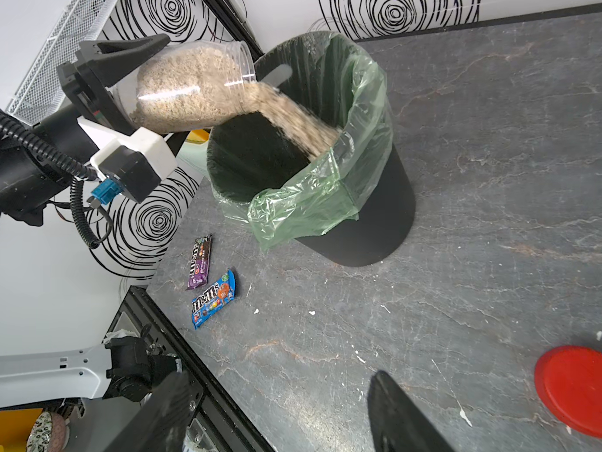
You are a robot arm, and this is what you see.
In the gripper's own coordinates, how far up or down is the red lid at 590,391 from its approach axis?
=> Down 0.156 m.
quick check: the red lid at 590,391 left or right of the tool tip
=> Right.
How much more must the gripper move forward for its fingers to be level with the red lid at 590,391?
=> 0.108 m.
